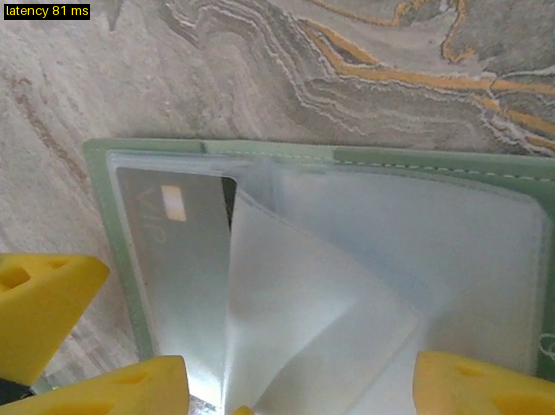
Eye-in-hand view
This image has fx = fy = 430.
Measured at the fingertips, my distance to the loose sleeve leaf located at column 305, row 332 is 2 cm.
